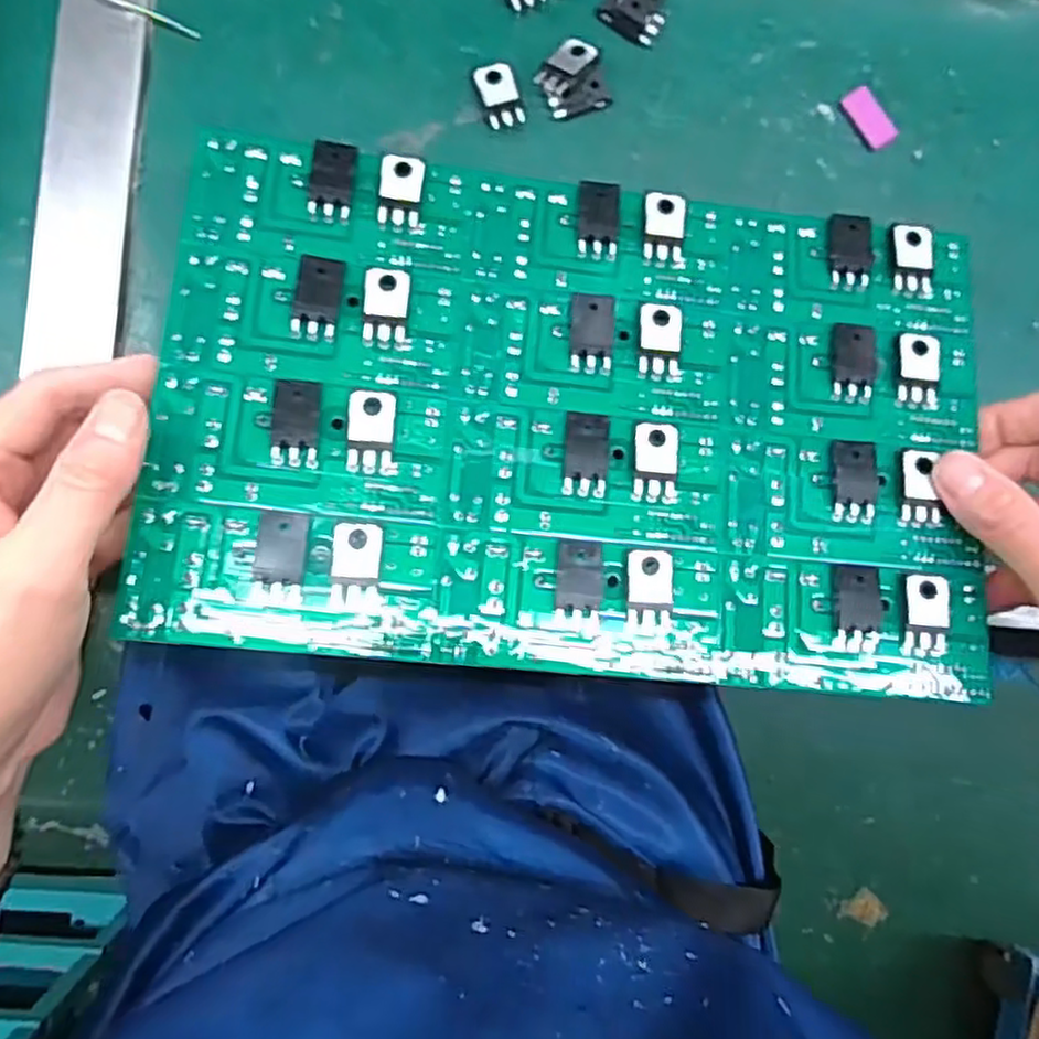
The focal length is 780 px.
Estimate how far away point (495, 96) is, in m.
0.305
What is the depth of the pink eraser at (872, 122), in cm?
32.3
